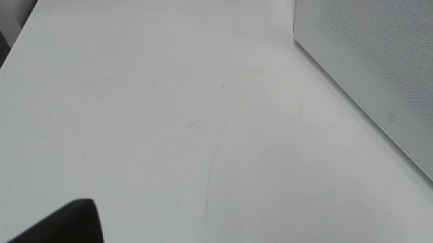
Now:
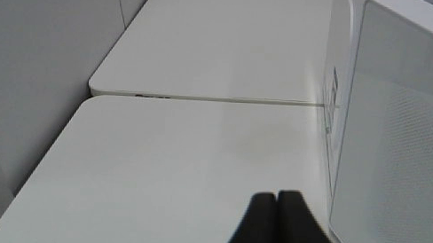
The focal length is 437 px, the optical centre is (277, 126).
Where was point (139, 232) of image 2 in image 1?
[135, 48]
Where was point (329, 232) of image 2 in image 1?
[293, 44]
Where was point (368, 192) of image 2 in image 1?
out of view
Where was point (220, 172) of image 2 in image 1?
[199, 3]
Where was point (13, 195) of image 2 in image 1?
[20, 26]
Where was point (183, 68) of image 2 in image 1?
out of view
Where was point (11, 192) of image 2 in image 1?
[18, 23]
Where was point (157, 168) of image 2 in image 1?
[143, 2]
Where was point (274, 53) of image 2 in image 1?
out of view
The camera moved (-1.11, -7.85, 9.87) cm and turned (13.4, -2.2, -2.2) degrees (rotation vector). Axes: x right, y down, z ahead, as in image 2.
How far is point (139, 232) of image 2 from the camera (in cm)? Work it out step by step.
In image 1: (135, 48)
Lens distortion: small
With the camera's turn undone = (135, 48) rotated by (-13.4, 2.2, 2.2) degrees = (156, 146)
Shift in y = 146 − 232 = -86 px
Pixels from centre = 146 − 126 = 20 px
Depth = (focal length × move down − pixels from centre × move ahead) ÷ shift = (437 × (-7.85) − 20 × 9.87) ÷ (-86) = (-3430.45 − 197.4) ÷ (-86) = -3627.85 ÷ (-86) = 42.2 cm
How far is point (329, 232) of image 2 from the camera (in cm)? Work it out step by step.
In image 1: (293, 44)
Lens distortion: small
With the camera's turn undone = (293, 44) rotated by (-13.4, 2.2, 2.2) degrees = (311, 148)
Shift in y = 148 − 232 = -84 px
Pixels from centre = 148 − 126 = 22 px
Depth = (focal length × move down − pixels from centre × move ahead) ÷ shift = (437 × (-7.85) − 22 × 9.87) ÷ (-84) = (-3430.45 − 217.14) ÷ (-84) = -3647.59 ÷ (-84) = 43.4 cm
